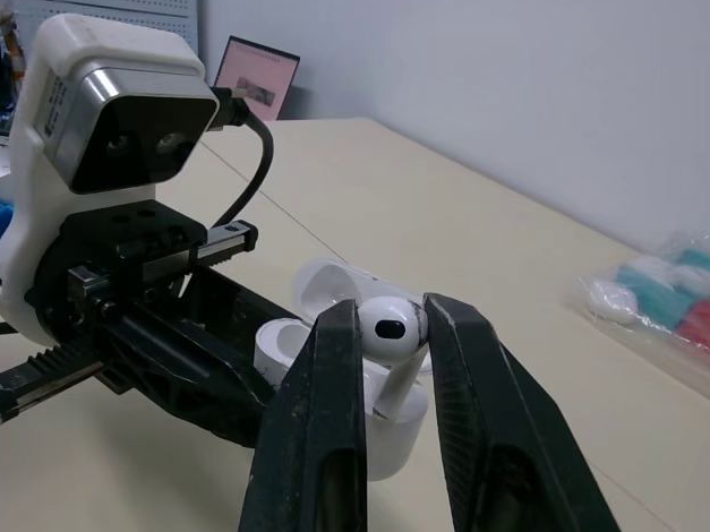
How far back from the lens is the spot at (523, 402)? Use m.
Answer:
0.065 m
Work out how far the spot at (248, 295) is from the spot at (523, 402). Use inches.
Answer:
4.4 in
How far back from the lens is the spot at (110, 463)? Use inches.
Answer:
8.3 in
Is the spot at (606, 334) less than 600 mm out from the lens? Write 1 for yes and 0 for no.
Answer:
1
